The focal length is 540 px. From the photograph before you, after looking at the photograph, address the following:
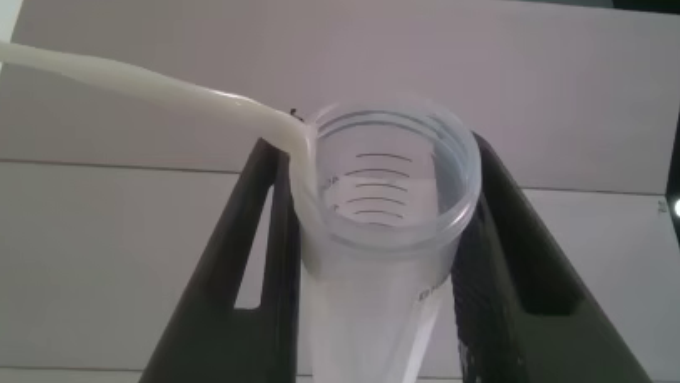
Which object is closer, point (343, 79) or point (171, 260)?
point (171, 260)

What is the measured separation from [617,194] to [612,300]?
0.254 m

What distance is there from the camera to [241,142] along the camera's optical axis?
3.661ft

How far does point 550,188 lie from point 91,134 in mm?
1001

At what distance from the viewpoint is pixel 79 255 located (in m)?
1.013

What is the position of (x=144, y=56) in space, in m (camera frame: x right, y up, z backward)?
(-0.391, 0.271, -1.060)

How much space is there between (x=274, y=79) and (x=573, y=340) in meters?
1.065

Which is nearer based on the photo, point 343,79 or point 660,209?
point 343,79

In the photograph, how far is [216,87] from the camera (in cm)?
108.7

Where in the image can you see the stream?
(45,57)

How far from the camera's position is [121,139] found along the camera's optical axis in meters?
1.091

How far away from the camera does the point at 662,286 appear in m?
1.192

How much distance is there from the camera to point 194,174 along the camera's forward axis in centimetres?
111.1

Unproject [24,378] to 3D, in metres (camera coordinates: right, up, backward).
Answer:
(-0.530, -0.313, -0.904)

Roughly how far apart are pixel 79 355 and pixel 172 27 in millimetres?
634

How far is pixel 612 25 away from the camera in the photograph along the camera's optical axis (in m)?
1.184

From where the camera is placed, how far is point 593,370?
0.073 metres

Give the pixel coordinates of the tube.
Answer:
(363, 310)

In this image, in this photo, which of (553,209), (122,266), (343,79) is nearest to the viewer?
(122,266)
